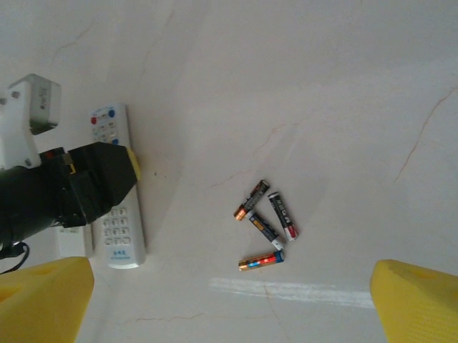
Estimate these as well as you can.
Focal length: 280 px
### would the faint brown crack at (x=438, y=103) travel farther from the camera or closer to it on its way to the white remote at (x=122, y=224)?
farther

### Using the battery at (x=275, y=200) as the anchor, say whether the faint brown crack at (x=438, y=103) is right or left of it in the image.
right

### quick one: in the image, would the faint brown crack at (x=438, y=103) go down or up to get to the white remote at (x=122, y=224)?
down

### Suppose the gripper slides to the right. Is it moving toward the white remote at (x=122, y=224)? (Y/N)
N

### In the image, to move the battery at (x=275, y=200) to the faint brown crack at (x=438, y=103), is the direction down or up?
up

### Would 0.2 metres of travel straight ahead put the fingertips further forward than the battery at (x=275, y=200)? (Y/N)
Y

